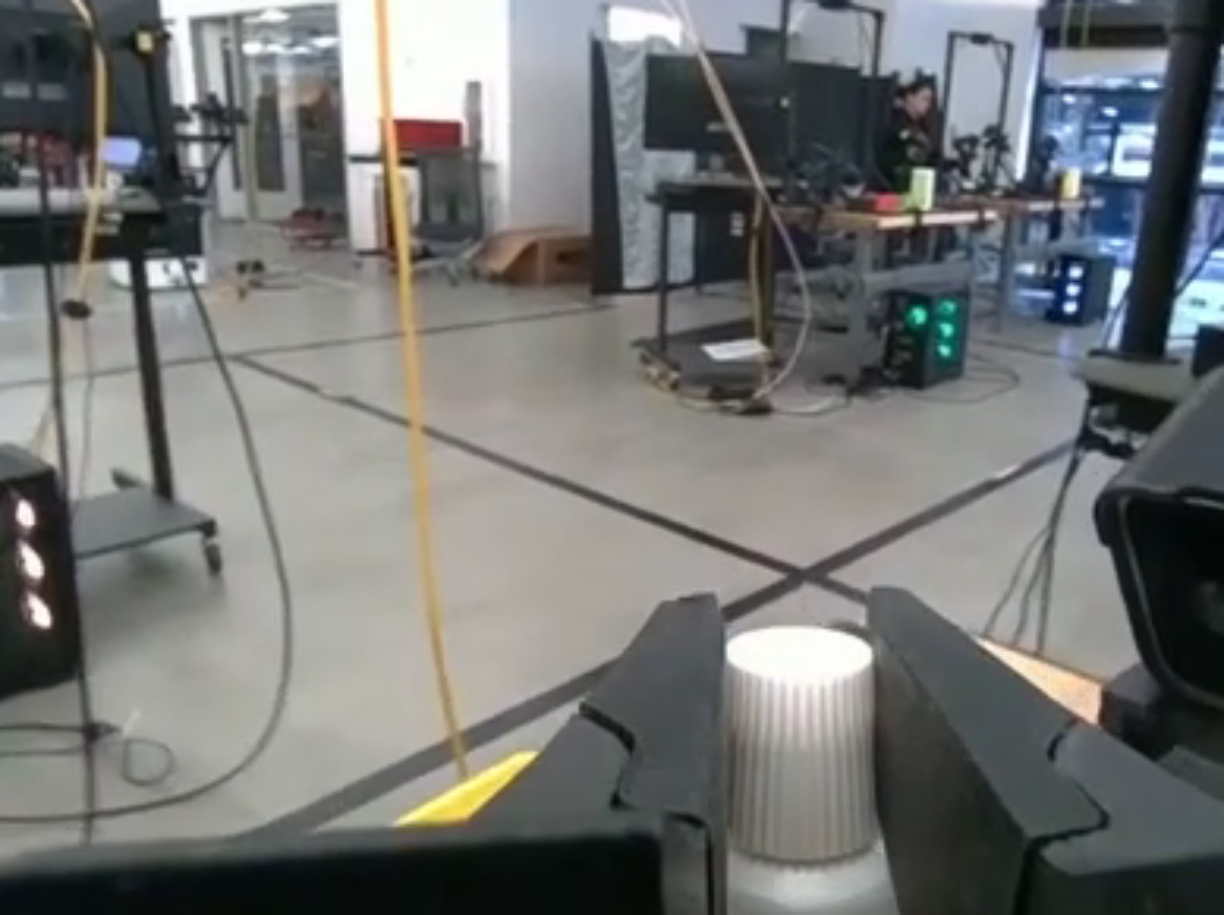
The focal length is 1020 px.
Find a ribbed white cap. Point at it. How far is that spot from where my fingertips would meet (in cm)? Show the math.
Where the fingertips would meet: at (797, 624), depth ≈ 11.0 cm
Ribbed white cap: at (803, 693), depth ≈ 9.4 cm
Forward = object depth - fingertip depth = 9.4 - 11.0 = -1.6 cm
Right of the fingertips ≈ -0.1 cm
Down from the fingertips ≈ 0.4 cm
Distance = sqrt(forward^2 + right^2 + down^2) = sqrt((-1.6)^2 + (-0.1)^2 + 0.4^2) = 1.7 cm
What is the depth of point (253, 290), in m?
6.228
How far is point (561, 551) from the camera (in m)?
3.055
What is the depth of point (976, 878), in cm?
7.0
